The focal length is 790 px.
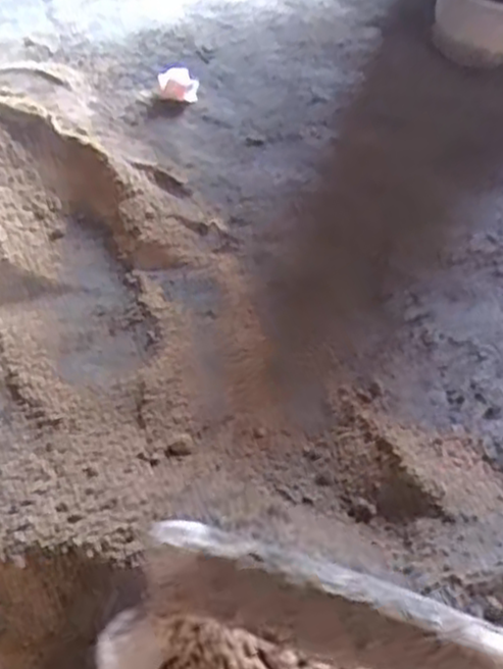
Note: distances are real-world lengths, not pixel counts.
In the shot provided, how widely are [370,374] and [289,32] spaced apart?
929 mm

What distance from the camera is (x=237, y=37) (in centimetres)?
173.0

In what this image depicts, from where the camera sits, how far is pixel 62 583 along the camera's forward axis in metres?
0.865

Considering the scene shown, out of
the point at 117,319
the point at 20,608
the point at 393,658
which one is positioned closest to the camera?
the point at 393,658

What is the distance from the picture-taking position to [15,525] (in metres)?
0.922

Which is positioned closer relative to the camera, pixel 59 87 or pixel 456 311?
pixel 456 311

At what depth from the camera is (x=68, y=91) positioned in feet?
5.047

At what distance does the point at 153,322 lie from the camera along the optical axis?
121.7 cm

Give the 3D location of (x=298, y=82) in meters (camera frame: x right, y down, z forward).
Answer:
(0.094, -0.526, 1.658)

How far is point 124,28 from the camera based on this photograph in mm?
1749

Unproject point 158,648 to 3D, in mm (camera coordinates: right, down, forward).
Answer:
(-69, 229, 576)

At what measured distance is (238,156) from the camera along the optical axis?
149.4 centimetres

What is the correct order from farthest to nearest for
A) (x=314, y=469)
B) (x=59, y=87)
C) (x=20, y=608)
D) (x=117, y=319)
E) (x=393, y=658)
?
(x=59, y=87) > (x=117, y=319) > (x=314, y=469) > (x=20, y=608) > (x=393, y=658)

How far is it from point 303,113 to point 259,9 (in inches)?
15.29

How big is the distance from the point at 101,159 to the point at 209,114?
0.288m

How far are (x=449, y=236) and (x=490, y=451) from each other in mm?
419

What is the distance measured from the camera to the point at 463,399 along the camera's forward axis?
1.186 m

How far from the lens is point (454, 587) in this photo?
33.97 inches

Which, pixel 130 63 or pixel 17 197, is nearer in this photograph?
pixel 17 197

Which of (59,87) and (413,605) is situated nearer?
(413,605)

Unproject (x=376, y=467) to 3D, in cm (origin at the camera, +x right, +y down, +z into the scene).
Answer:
(15.7, 17.0, 104.0)

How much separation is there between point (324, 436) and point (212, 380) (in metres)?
0.181

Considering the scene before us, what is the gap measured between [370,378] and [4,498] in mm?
549
